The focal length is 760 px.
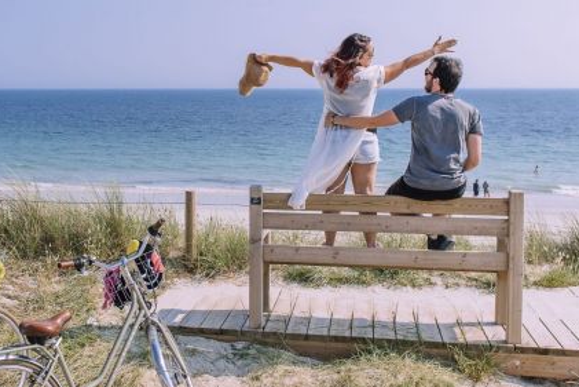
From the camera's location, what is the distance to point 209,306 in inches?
247

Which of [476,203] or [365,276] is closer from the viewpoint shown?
[476,203]

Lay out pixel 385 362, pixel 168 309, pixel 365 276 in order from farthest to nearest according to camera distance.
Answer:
pixel 365 276, pixel 168 309, pixel 385 362

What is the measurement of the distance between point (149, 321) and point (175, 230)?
5008 millimetres

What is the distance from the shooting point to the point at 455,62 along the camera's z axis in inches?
213

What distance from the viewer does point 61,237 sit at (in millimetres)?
8534

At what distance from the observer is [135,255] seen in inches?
155

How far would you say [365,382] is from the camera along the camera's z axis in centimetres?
502

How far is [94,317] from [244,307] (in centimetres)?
123

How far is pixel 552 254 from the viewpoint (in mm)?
9599

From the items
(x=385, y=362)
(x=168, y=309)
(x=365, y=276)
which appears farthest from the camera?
(x=365, y=276)

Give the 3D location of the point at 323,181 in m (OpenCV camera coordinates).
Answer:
(0.24, -0.09, 5.60)

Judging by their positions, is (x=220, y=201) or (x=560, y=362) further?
(x=220, y=201)

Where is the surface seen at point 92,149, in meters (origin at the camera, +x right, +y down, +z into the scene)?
(-10.33, -2.27, 39.14)

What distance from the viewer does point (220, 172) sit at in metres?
28.7

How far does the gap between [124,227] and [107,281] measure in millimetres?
4830

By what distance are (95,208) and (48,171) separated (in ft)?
70.5

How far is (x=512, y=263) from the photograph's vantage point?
5383mm

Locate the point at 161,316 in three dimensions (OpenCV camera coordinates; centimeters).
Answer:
(-101, 96, 603)

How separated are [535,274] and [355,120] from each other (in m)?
3.75

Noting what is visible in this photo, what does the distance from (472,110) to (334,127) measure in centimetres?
97

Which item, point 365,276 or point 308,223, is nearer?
point 308,223

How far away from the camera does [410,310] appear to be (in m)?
6.32
